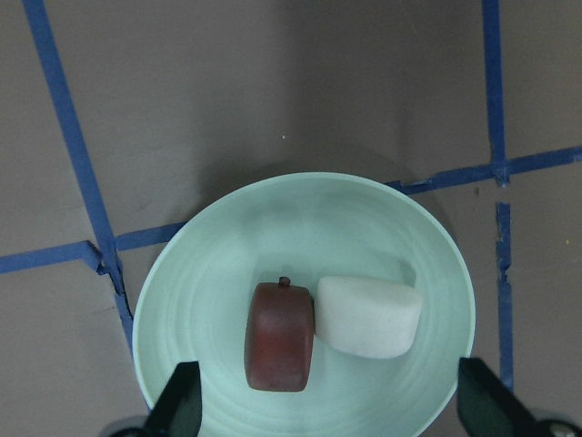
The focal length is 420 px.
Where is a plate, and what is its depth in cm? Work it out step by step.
Pixel: (302, 227)
Opposite edges: (137, 304), (474, 304)
Apparent size = 474 - 137 = 337 px
True size ≈ 19.1 cm
Distance from the camera = focal length × true size / apparent size = 420 × 19.1 / 337 = 23.8 cm
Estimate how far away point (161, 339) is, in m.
0.245
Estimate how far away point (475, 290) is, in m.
0.278
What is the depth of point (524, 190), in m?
0.264
